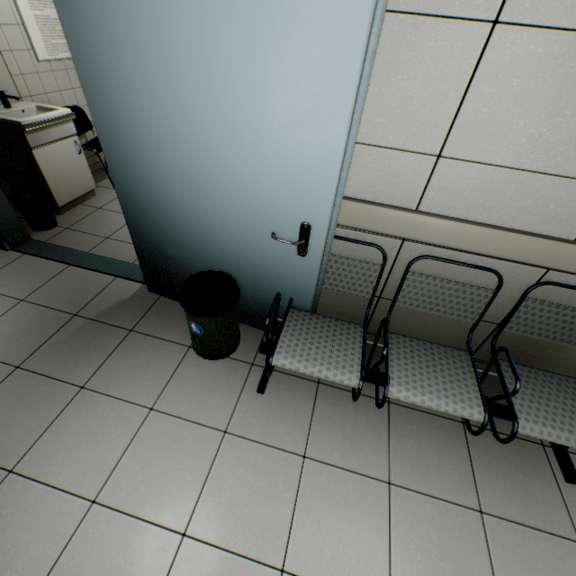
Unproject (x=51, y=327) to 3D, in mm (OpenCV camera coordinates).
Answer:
(-1820, 302, 2219)

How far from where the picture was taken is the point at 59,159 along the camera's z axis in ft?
10.3

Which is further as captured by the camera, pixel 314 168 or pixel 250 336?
pixel 250 336

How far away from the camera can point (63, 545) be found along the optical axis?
1.34 m

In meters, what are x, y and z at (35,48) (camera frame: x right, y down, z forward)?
(-2.77, -2.64, 3.16)

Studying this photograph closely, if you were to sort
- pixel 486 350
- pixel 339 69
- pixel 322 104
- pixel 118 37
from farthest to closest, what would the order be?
pixel 486 350 → pixel 118 37 → pixel 322 104 → pixel 339 69

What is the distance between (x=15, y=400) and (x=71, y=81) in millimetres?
3922

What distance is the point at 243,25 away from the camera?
1.13 meters

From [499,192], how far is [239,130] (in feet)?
4.36

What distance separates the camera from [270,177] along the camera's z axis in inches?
58.7

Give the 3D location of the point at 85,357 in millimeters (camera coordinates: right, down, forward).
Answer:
(-1448, 498, 2055)

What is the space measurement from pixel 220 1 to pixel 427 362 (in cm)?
200

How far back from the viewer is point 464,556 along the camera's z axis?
144cm

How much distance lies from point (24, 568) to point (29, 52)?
4.54 meters

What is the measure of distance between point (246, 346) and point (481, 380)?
1578 millimetres

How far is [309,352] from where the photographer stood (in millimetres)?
1699

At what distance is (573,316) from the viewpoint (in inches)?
65.2

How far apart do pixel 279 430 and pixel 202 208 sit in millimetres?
1463

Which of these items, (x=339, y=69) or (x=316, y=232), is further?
(x=316, y=232)

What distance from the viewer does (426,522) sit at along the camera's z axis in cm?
153

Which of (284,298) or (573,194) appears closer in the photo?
(573,194)

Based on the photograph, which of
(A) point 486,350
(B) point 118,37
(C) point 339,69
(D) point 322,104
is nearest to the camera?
(C) point 339,69

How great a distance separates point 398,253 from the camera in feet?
5.95
